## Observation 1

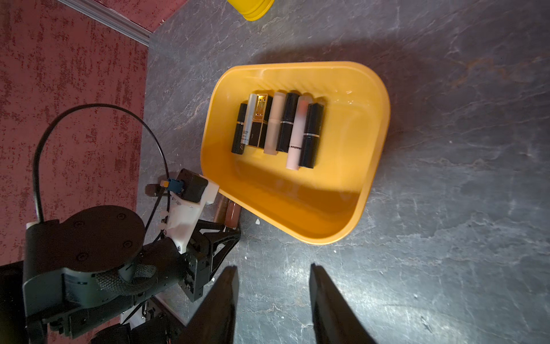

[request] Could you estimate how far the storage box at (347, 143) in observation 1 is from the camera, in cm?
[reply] 23.3 cm
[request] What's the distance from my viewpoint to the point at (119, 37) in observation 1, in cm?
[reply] 62.6 cm
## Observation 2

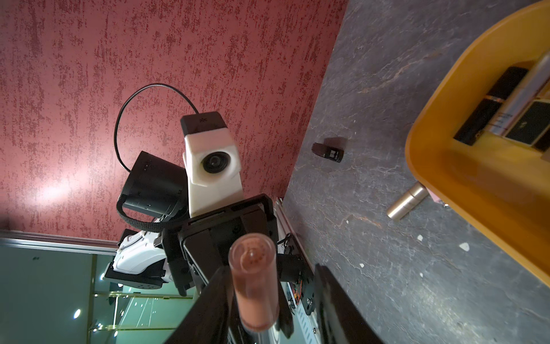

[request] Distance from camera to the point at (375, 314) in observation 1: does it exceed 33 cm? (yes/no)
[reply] no
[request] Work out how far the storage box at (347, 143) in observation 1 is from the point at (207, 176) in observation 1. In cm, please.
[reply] 20.3 cm
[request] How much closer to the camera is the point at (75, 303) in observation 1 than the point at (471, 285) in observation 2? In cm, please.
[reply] 4.6 cm
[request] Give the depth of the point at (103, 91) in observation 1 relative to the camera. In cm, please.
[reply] 60.0 cm
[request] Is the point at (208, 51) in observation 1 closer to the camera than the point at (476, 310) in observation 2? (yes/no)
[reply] no
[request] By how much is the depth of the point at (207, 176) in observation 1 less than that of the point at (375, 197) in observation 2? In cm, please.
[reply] 5.5 cm
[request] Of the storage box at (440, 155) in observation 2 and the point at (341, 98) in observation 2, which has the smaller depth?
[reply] the storage box at (440, 155) in observation 2
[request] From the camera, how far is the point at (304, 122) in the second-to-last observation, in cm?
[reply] 25.4 cm
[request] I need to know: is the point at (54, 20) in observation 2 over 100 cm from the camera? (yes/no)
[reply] no
